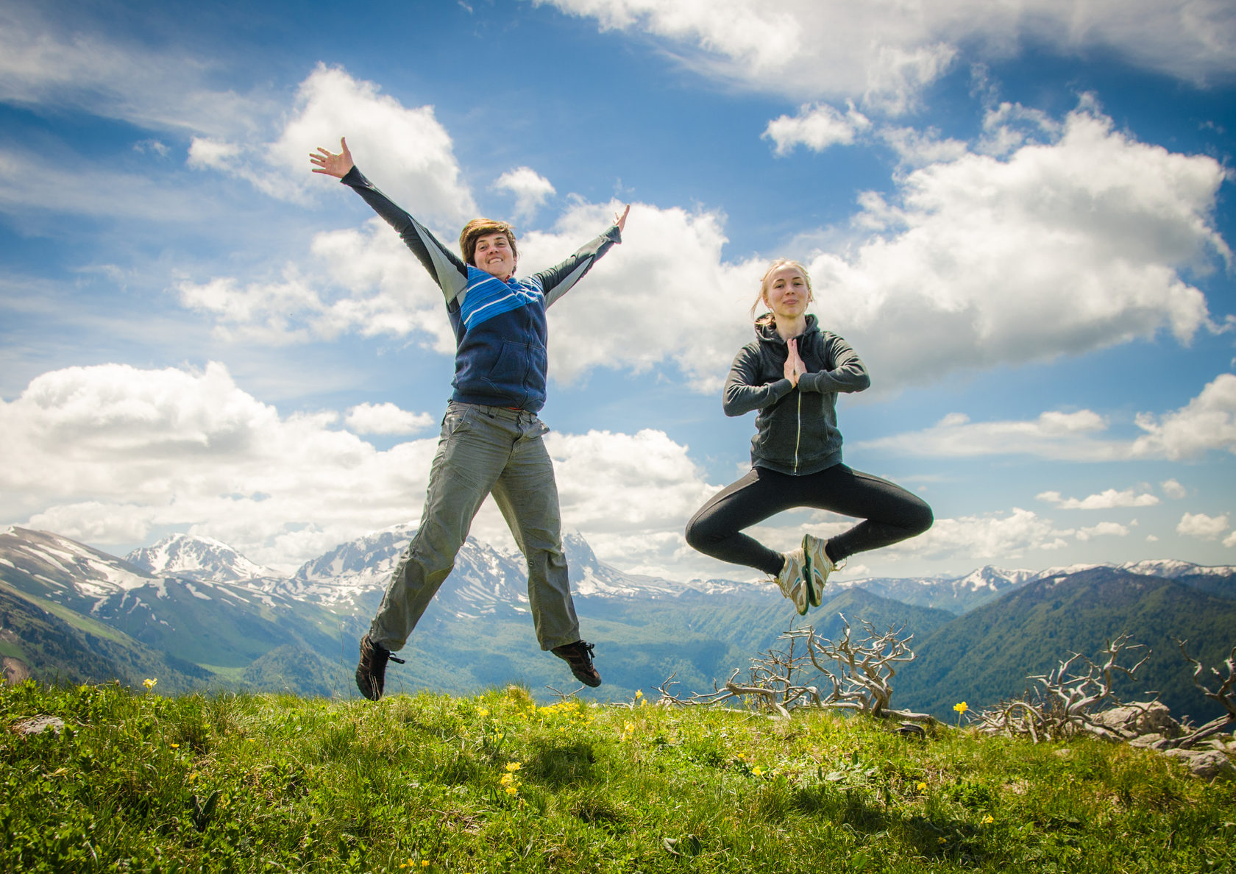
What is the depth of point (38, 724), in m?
3.785
